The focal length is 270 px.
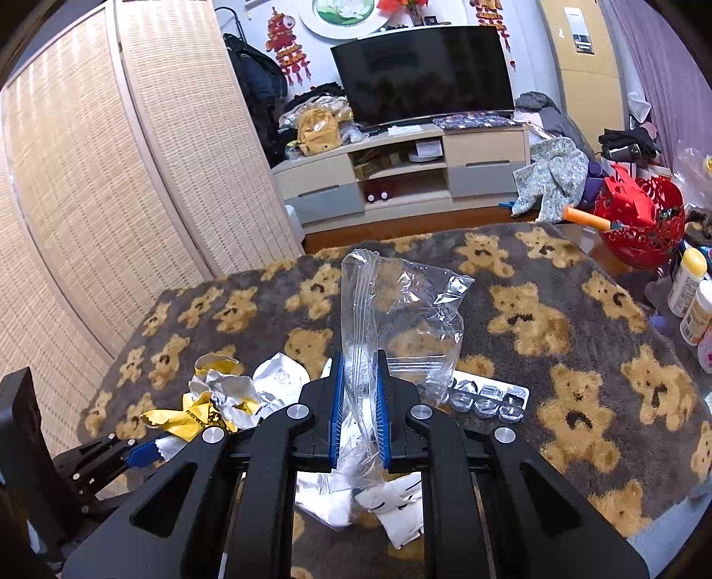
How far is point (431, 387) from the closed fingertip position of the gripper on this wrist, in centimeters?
5.2

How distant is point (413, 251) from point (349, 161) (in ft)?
3.59

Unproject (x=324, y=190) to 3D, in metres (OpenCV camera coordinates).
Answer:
(-0.175, -0.581, 1.485)

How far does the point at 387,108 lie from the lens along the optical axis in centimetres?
141.8

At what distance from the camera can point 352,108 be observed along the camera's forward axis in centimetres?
144.0

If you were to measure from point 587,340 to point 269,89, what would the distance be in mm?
1949

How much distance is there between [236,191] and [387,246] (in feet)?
2.19

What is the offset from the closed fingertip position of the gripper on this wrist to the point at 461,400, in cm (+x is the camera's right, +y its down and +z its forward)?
(10.0, 6.5, 10.3)

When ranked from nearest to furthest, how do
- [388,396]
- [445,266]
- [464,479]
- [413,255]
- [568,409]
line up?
1. [464,479]
2. [388,396]
3. [568,409]
4. [445,266]
5. [413,255]

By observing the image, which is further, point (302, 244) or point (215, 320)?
point (302, 244)

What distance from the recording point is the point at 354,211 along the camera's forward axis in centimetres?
154.3

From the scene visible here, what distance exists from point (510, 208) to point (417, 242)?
1.18 m

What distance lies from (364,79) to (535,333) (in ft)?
5.64

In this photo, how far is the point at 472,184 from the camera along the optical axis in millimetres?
1308

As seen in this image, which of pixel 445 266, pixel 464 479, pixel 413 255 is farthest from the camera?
pixel 413 255

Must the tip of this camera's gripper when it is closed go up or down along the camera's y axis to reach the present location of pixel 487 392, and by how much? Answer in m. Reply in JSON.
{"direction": "down", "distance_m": 0.057}

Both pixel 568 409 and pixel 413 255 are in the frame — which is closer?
pixel 568 409

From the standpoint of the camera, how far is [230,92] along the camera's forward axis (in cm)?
75.7

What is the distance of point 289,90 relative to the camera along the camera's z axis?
1.51m

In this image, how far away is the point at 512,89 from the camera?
121.4cm

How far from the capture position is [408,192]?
4.977 ft

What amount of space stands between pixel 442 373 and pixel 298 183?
1.53 m

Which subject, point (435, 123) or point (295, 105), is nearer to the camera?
point (435, 123)

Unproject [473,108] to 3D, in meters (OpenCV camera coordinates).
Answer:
(0.737, -1.149, 1.310)

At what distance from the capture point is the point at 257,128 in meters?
1.45

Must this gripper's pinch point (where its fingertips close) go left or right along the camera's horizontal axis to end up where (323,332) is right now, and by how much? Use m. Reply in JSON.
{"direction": "left", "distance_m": 0.045}

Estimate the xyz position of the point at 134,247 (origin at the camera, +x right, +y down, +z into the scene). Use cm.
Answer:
(-65.1, -13.2, 60.7)
